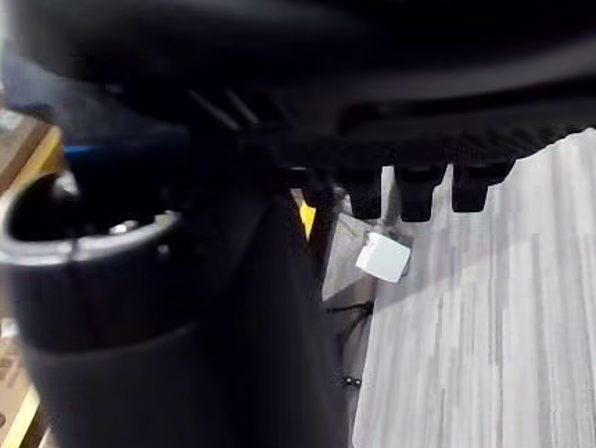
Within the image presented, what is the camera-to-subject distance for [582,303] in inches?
31.83

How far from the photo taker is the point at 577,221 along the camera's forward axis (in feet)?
2.947

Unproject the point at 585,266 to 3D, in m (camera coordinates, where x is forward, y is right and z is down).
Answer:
(0.834, 0.630, 0.092)

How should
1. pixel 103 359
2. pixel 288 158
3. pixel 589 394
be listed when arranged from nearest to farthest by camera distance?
pixel 103 359 → pixel 288 158 → pixel 589 394

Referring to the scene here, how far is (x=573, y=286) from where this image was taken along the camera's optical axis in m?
0.846

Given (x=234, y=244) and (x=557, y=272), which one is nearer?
(x=234, y=244)

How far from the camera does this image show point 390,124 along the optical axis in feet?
0.204

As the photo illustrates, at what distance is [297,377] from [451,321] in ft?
4.078

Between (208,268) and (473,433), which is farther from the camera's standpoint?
(473,433)

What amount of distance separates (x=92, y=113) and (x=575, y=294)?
3.320 ft

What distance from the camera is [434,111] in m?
0.060

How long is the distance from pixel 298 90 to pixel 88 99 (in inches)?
1.06

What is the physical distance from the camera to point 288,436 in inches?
2.34

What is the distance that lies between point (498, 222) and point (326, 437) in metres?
1.225

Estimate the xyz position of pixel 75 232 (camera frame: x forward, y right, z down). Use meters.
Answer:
(0.059, -0.028, 0.001)

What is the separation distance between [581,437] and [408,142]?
92.5 centimetres

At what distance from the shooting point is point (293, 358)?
62mm

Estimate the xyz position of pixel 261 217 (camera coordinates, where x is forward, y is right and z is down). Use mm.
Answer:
(64, -5, -1)

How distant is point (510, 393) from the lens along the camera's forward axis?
2.924 ft

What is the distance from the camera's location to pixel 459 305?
3.856 ft

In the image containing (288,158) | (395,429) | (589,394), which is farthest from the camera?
(395,429)

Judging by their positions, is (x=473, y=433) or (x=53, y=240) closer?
(x=53, y=240)

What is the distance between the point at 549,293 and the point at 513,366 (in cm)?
19.6
